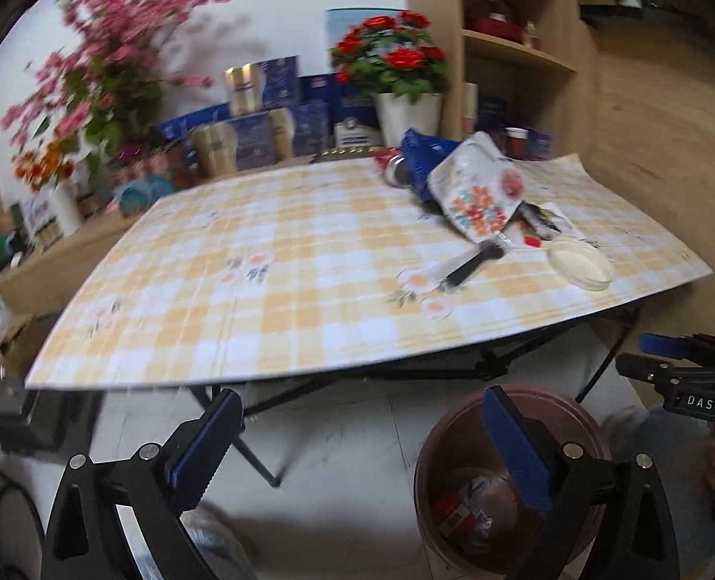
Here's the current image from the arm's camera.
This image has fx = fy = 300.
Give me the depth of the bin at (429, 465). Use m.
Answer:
0.277m
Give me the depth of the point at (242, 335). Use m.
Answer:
0.223m
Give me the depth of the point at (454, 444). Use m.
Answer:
0.365m
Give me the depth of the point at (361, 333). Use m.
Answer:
0.220m
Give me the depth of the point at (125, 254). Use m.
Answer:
0.369m
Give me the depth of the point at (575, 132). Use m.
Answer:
0.640m
